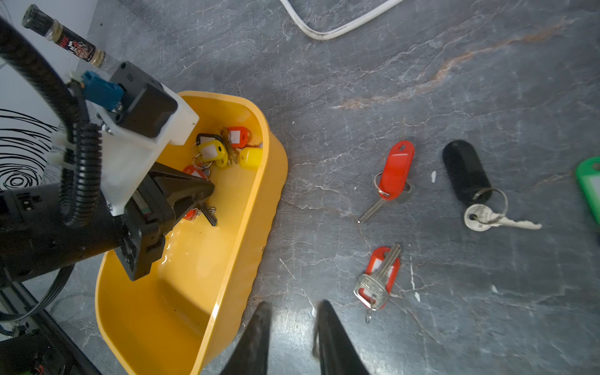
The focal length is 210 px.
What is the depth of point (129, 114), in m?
0.130
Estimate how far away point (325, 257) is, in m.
0.196
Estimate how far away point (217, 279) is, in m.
0.238
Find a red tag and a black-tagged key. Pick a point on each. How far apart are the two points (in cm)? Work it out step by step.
Red tag: at (401, 154), depth: about 17.4 cm
Black-tagged key: at (467, 175), depth: about 15.8 cm
Difference in the image plane: about 4.6 cm
Depth difference = 17.4 - 15.8 = 1.6 cm
Distance = sqrt(difference in the image plane^2 + depth difference^2) = sqrt(4.6^2 + 1.6^2) = 4.9 cm
